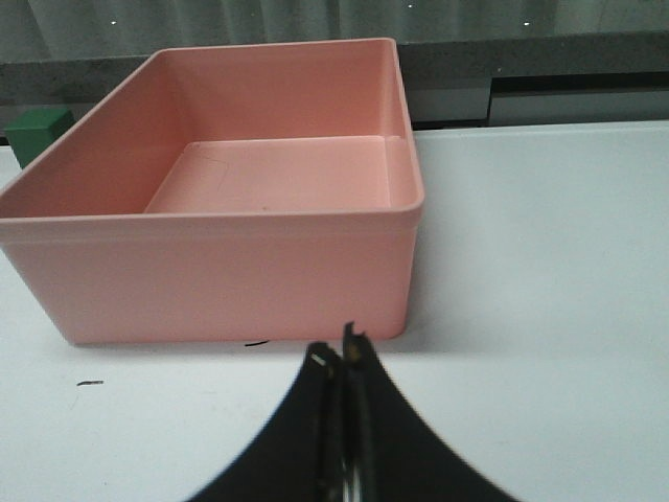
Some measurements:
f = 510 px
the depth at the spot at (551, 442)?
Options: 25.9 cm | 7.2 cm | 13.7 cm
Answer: 25.9 cm
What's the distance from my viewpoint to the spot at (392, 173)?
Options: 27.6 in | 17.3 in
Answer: 17.3 in
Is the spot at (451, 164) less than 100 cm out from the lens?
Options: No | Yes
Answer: Yes
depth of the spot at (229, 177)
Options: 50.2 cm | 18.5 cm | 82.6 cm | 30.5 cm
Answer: 50.2 cm
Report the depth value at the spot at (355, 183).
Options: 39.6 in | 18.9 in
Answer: 18.9 in
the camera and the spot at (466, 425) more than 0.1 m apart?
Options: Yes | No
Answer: Yes
